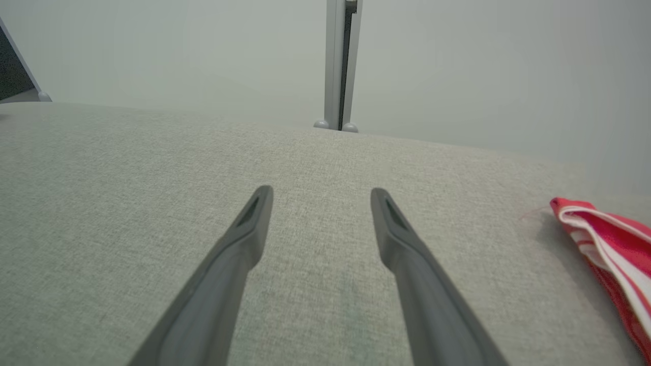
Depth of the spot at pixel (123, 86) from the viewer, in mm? The camera is 697 millimeters from the spot at pixel (123, 86).
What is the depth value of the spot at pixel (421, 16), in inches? It's 17.5 inches away.
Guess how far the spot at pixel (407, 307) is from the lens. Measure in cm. Looks like 6.9 centimeters.
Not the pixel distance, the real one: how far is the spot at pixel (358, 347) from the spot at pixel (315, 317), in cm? Around 2.4 centimeters.
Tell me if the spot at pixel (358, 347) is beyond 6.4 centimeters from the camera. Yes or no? yes
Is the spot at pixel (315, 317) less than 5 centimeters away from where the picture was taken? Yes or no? no
